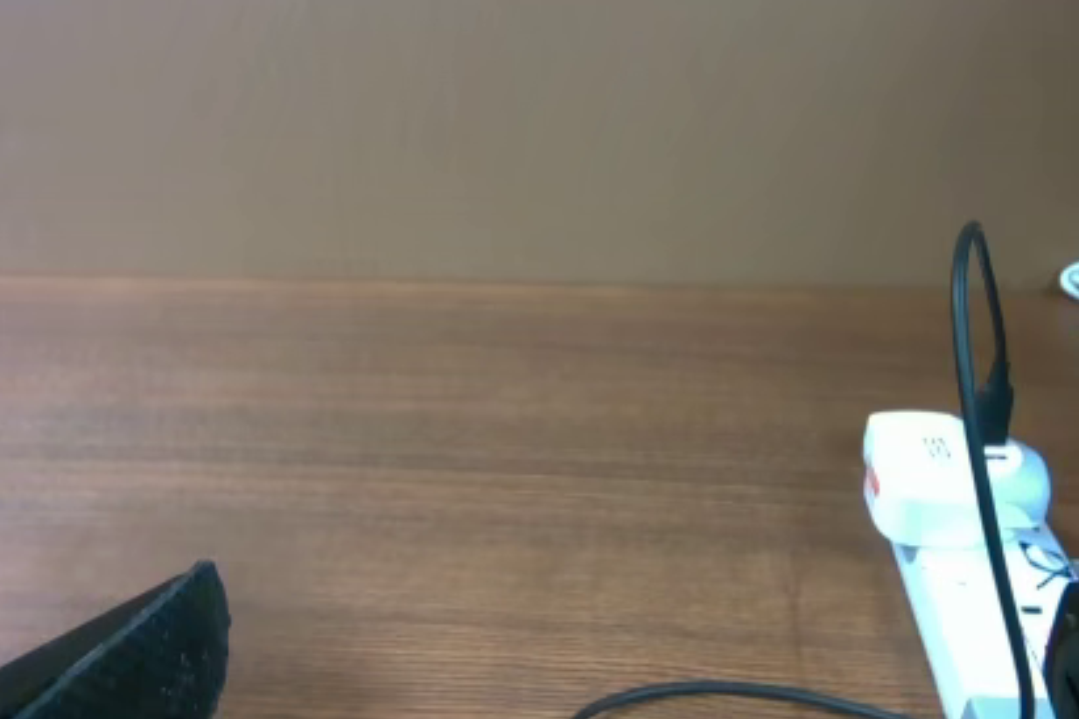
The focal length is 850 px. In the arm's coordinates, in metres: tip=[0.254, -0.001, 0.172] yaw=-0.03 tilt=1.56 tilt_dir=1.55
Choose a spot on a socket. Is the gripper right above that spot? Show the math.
Socket: at (962, 573)
Going straight down, the gripper lands: below the picture
Offset right in the picture ≈ 0.126 m
Offset up in the picture ≈ 0.186 m
Picture right, in the arm's axes = (cos(yaw), sin(yaw)) = (cos(-0.03), sin(-0.03)) = (1.000, -0.030)
Picture up, in the arm's axes = (-sin(yaw), cos(yaw)) = (0.030, 1.000)
Move = offset right × picture right + offset up × picture up = 0.126 × (1.000, -0.030) + 0.186 × (0.030, 1.000) = (0.132, 0.182) m
Target = tip + move = (0.254, -0.001) + (0.132, 0.182) = (0.386, 0.181) m
Distance to move = √(0.132² + 0.182²) = 0.225 m
Lined up (within 0.02 m)? 0.225 ≥ 0.02, so no
